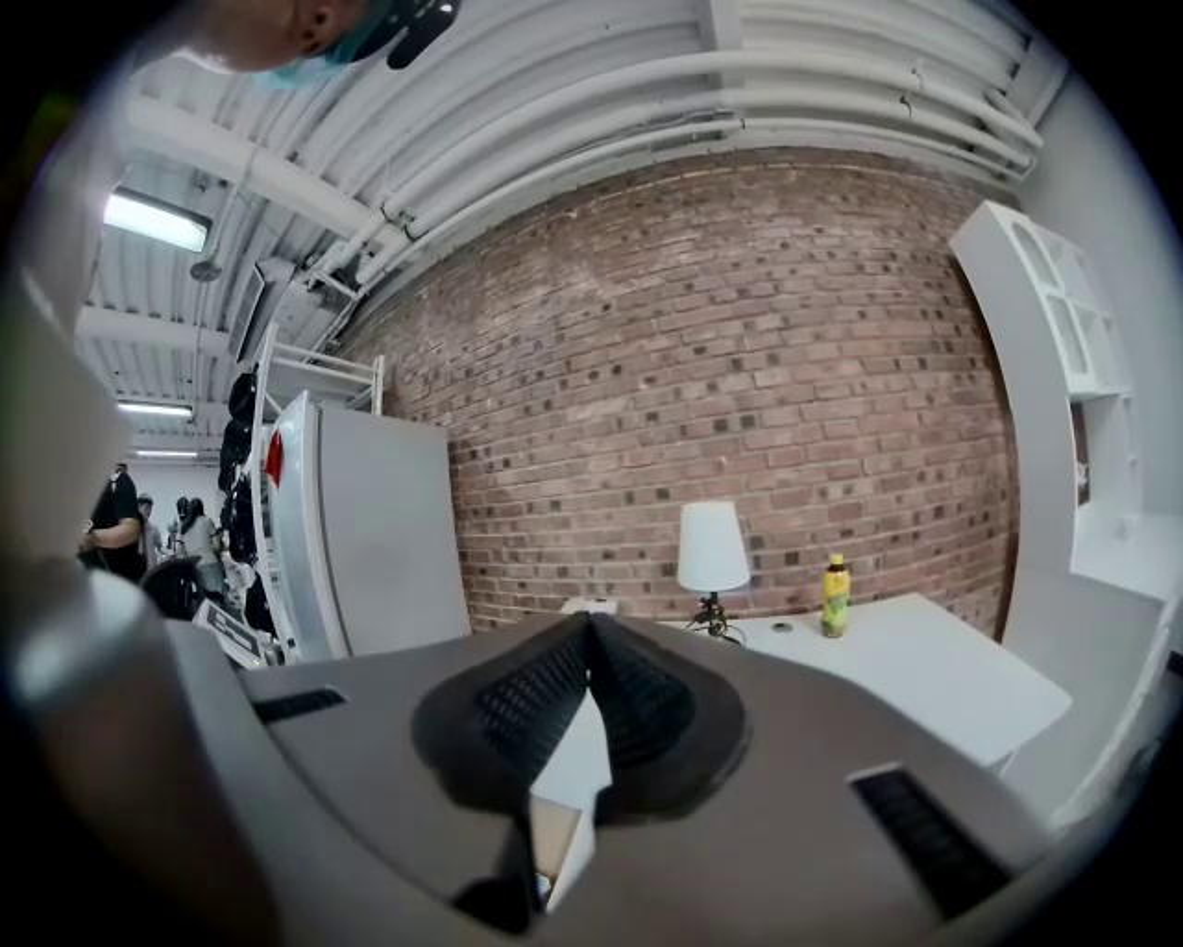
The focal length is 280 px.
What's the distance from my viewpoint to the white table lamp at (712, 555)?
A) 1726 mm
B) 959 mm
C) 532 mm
C
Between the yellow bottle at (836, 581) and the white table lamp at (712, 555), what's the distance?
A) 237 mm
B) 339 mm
B
